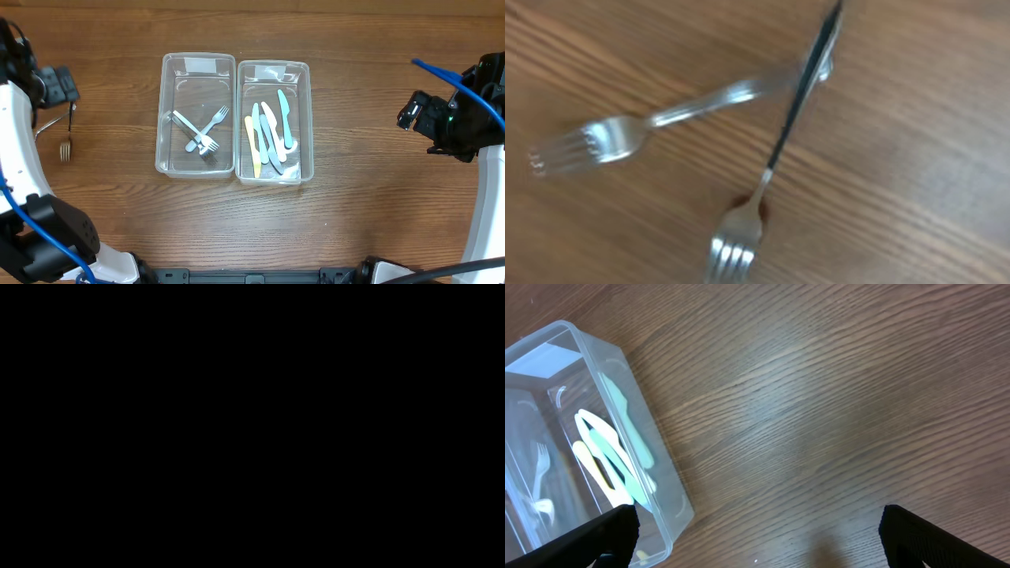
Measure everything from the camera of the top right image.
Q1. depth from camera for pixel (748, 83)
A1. approx. 29.6cm

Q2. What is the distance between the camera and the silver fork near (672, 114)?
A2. approx. 30.5cm

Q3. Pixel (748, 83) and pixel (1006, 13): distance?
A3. approx. 15.9cm

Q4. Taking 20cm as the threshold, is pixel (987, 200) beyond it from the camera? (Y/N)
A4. Y

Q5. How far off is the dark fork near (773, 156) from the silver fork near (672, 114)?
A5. approx. 6.9cm

